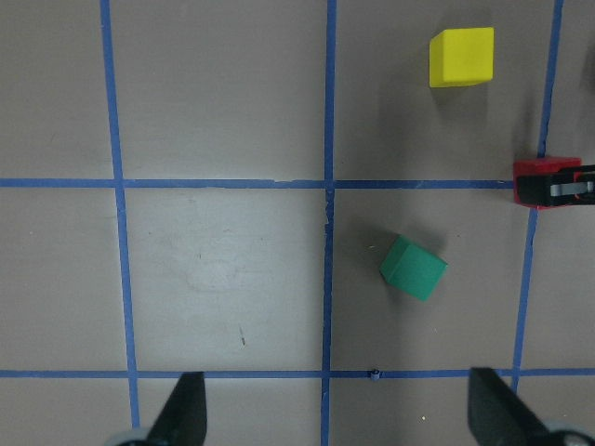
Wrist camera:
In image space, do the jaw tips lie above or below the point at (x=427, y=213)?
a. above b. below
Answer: b
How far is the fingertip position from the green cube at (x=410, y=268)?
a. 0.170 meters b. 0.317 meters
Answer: b
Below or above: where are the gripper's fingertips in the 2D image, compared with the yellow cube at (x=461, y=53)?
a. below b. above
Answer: a
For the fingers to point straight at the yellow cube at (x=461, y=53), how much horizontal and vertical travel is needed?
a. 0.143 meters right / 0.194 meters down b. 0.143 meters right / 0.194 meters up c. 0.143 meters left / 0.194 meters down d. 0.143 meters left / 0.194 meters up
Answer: b
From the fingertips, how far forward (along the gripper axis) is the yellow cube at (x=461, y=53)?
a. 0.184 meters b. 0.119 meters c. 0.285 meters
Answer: c
